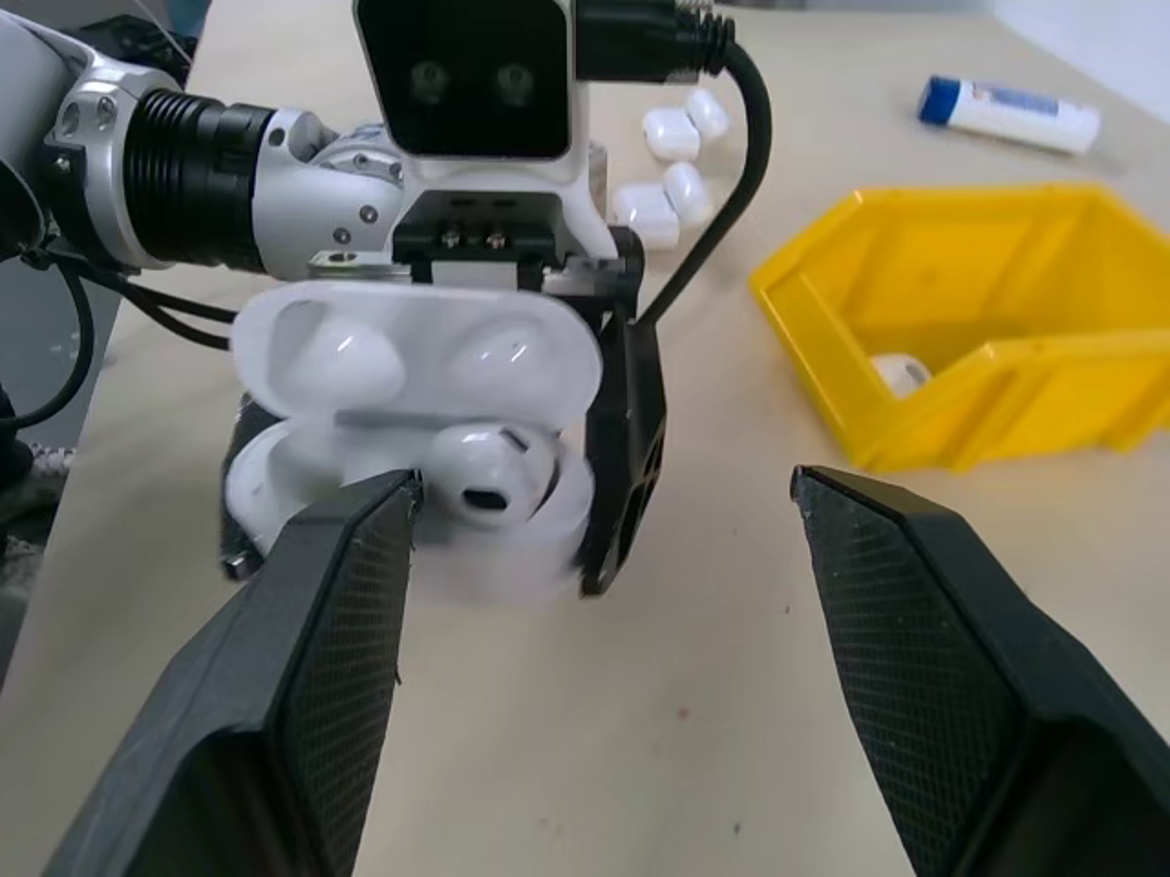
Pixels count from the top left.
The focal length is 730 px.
Between the bin near <1030, 293> and the earbud near <489, 474>, the distance is 398 millimeters.
In reality, the earbud near <489, 474> is 22 millimeters wide.
From where the picture was taken, the earbud near <489, 474> is about 115 millimeters away.
